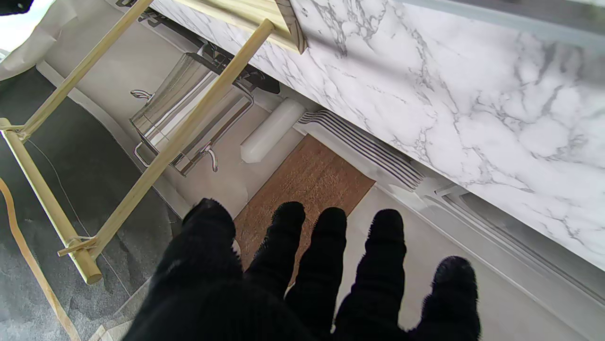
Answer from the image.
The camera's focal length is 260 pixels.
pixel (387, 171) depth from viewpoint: 439 millimetres
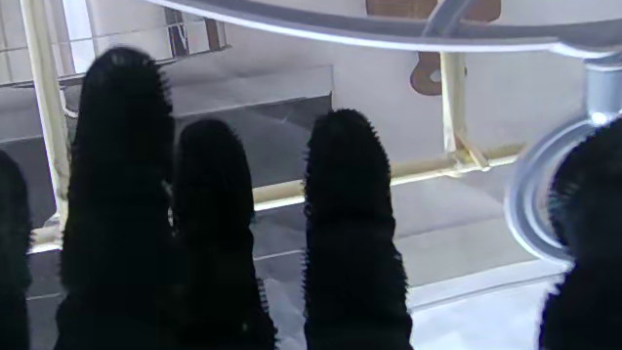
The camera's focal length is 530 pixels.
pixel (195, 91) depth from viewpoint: 540 millimetres
